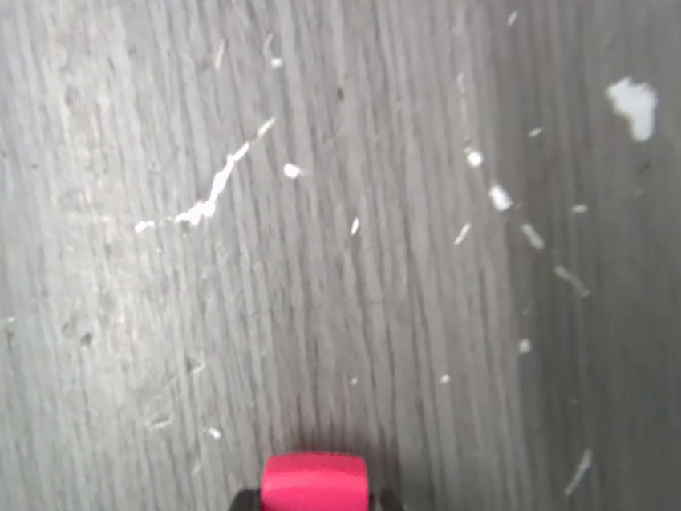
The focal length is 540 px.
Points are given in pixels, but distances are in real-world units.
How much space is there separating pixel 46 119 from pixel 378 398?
3.08 inches

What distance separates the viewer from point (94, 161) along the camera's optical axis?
0.319 feet

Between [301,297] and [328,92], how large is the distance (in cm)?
3.5

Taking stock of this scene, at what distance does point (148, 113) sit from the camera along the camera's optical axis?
0.316 feet

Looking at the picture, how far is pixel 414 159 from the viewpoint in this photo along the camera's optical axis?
9.8 cm

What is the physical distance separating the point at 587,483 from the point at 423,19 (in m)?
0.086

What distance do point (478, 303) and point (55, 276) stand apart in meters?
0.079

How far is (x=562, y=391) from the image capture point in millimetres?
105

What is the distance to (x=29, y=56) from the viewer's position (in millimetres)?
94

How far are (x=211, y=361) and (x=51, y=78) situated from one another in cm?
5.7

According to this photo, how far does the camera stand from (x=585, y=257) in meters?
0.101

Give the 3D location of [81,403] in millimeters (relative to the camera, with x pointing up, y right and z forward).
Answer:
(-26, -50, 104)

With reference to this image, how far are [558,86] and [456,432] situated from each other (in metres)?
0.063

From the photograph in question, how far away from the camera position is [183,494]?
106 mm

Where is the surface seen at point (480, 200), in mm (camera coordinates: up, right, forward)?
(10, 25, 99)

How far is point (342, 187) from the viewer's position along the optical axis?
0.099m

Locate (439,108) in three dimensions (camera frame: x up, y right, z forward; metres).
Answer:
(0.025, 0.018, 0.097)

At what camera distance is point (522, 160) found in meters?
0.099
